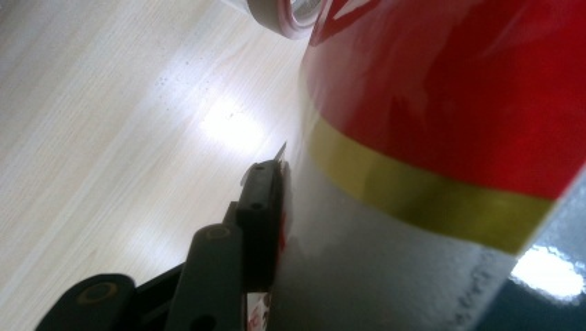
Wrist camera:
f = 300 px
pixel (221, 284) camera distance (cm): 6.0
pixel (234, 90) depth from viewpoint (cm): 31.7
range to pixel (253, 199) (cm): 8.9
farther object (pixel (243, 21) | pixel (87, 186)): pixel (243, 21)
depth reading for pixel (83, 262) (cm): 26.4
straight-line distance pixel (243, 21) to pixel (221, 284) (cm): 25.2
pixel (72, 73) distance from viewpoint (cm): 15.8
